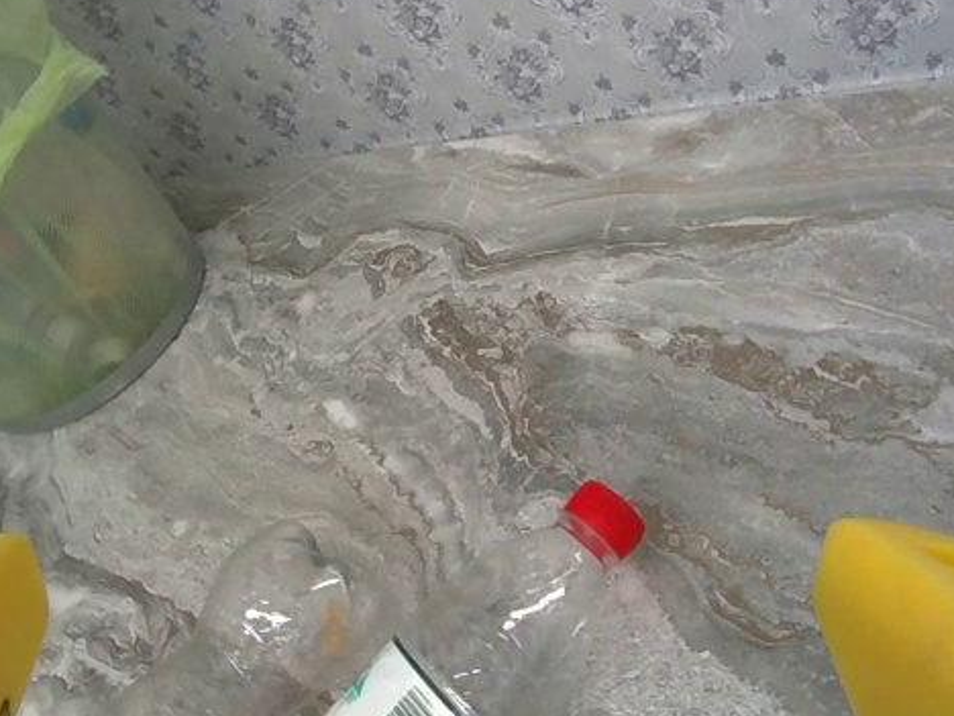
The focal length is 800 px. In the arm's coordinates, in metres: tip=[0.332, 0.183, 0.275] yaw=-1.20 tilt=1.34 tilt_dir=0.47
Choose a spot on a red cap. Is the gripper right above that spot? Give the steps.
Red cap: pixel (596, 506)
Where the gripper would land: below the picture
Offset right in the picture ≈ -0.013 m
Offset up in the picture ≈ 0.133 m
Picture right, in the arm's axes = (cos(yaw), sin(yaw)) = (cos(-1.20), sin(-1.20)) = (0.362, -0.932)
Picture up, in the arm's axes = (-sin(yaw), cos(yaw)) = (0.932, 0.362)
Move = offset right * picture right + offset up * picture up = -0.013 * (0.362, -0.932) + 0.133 * (0.932, 0.362) = (0.119, 0.060) m
Goal = tip + move = (0.332, 0.183) + (0.119, 0.060) = (0.451, 0.243) m
Length of the move = sqrt(0.119^2 + 0.060^2) = 0.133 m
Lined up (within 0.02 m)? 0.133 >= 0.02, so no
